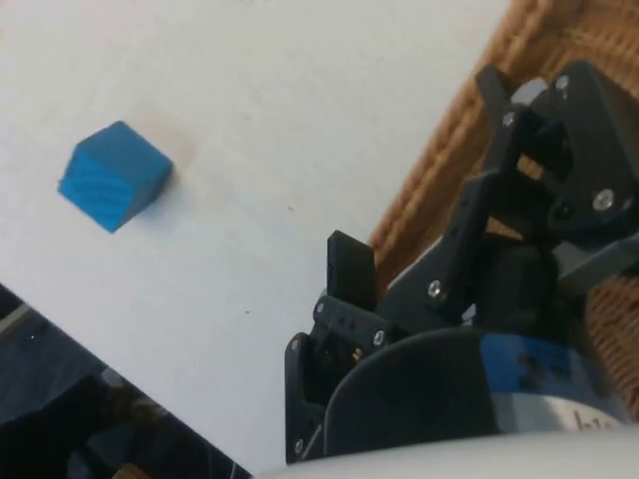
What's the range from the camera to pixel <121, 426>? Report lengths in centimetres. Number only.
193.6
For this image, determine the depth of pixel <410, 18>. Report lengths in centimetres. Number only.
34.3
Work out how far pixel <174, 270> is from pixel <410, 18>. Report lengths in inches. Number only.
11.1
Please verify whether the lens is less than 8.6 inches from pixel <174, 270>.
Nope.
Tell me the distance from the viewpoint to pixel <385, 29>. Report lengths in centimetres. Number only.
35.1
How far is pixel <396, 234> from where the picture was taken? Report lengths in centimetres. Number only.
33.9
